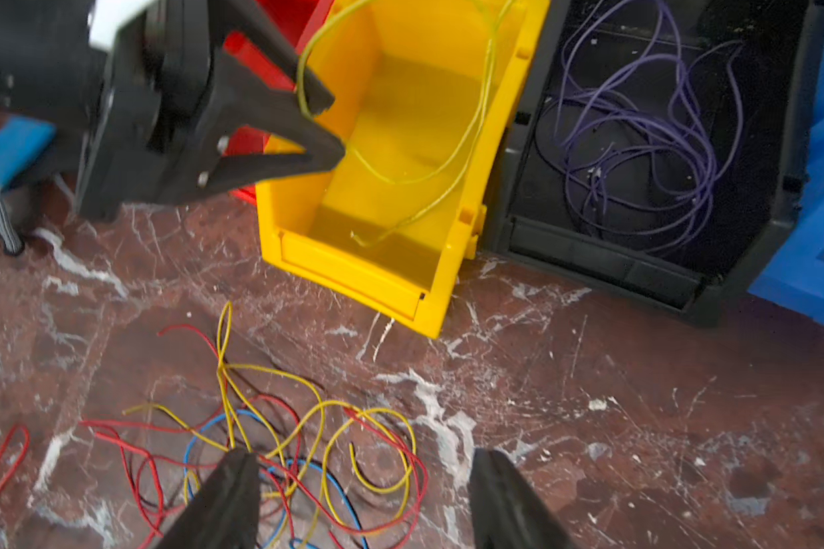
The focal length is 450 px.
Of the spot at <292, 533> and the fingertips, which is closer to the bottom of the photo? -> The spot at <292, 533> is nearer the bottom of the photo than the fingertips.
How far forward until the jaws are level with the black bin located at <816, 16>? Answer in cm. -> Something like 16.4 cm.
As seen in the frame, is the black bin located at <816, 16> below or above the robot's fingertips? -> The black bin located at <816, 16> appears above the robot's fingertips in the frame.
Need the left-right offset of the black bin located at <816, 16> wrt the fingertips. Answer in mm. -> Roughly 210 mm right for the black bin located at <816, 16>.
